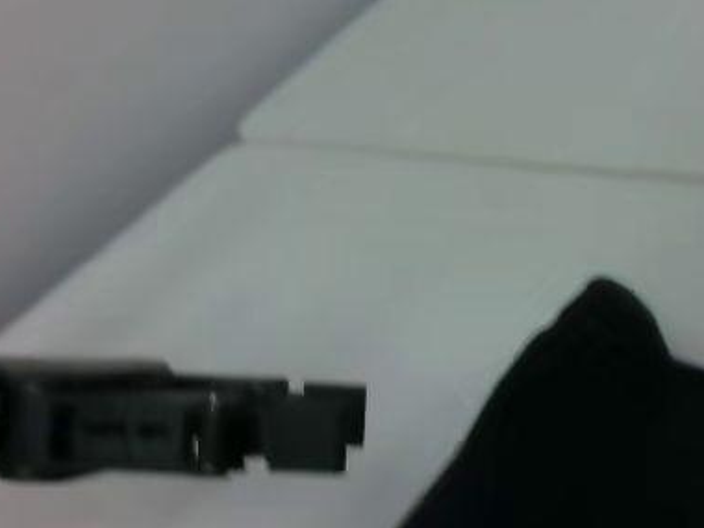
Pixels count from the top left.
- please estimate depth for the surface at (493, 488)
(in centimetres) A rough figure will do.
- The camera is 36 cm from the surface at (493, 488).
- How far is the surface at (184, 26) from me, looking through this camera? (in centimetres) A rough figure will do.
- It's roughly 79 cm from the lens.
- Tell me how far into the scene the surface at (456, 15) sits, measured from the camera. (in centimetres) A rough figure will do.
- Approximately 73 cm.
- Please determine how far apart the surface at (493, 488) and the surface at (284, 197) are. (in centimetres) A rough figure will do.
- 32 cm
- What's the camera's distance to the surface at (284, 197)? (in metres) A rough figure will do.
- The depth is 0.65 m.
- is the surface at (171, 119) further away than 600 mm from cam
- Yes.
